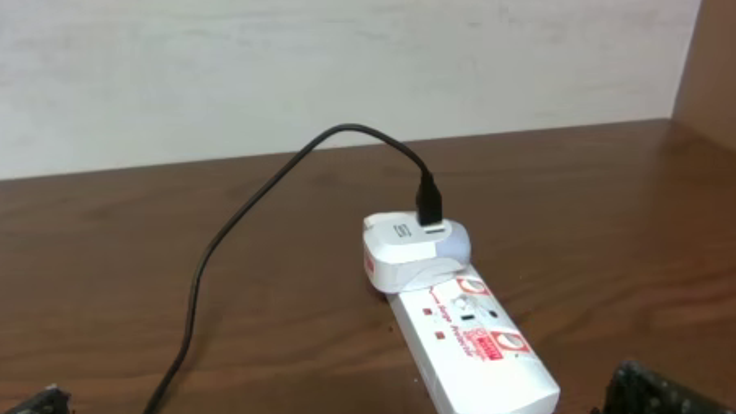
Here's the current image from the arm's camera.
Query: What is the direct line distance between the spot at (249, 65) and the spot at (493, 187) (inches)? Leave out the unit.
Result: 11.4
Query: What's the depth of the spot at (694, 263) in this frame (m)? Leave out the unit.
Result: 0.437
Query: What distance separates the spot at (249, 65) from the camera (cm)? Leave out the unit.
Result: 56.9
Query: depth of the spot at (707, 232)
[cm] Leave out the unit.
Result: 47.7
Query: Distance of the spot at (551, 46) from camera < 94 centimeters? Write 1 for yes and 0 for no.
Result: 1
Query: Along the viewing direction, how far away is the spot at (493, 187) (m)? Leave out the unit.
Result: 0.553
